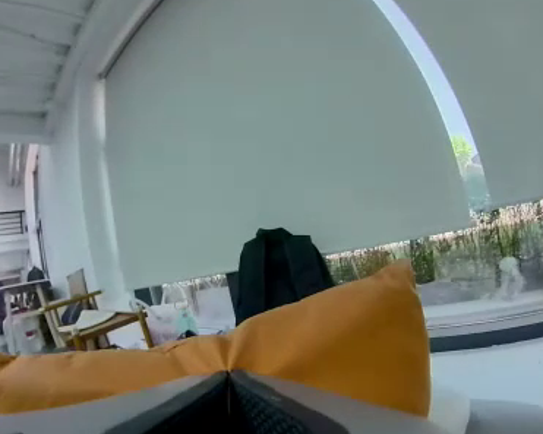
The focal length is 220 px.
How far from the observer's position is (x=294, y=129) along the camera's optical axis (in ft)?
2.375

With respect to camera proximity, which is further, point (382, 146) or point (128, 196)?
point (128, 196)

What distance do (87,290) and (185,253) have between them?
100.3 centimetres

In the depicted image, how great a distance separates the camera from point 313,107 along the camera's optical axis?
2.285 feet

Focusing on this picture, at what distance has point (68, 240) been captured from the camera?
1.340 metres

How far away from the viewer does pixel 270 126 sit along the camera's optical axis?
0.762 m

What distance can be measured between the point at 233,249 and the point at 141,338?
983 mm

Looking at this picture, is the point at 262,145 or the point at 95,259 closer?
the point at 262,145

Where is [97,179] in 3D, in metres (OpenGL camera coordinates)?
(-1.158, 0.313, -1.244)

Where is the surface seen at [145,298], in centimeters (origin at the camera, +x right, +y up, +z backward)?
(-85.5, -54.1, -127.7)

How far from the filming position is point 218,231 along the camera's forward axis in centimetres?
84.8

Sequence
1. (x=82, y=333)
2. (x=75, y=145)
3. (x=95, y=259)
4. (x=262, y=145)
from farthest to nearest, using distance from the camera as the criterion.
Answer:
(x=75, y=145)
(x=95, y=259)
(x=262, y=145)
(x=82, y=333)

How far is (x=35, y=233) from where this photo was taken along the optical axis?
3695 mm

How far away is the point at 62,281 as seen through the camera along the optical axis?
1.591m

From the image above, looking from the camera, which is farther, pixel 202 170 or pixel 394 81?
pixel 202 170

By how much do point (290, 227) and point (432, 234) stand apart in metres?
0.413

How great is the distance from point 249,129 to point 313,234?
0.437 meters

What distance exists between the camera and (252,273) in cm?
65.6

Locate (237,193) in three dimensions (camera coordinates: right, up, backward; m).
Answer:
(-0.121, 0.088, -0.812)

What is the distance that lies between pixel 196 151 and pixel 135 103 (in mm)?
687

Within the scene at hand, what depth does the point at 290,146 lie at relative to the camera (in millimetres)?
730

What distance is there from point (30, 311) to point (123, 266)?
1433 millimetres

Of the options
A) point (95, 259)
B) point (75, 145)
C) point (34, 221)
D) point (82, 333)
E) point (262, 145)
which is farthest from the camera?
point (34, 221)
